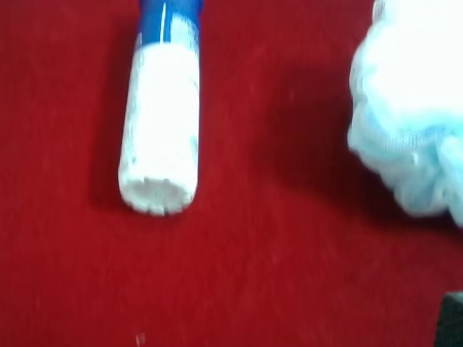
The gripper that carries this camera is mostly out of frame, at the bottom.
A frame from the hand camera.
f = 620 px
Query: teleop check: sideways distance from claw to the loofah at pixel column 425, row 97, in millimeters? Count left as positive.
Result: -149
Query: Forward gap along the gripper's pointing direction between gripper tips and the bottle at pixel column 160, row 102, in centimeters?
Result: 29.2
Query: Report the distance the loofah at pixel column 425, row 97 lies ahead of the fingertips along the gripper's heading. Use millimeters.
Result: 245
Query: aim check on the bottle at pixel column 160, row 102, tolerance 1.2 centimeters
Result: No
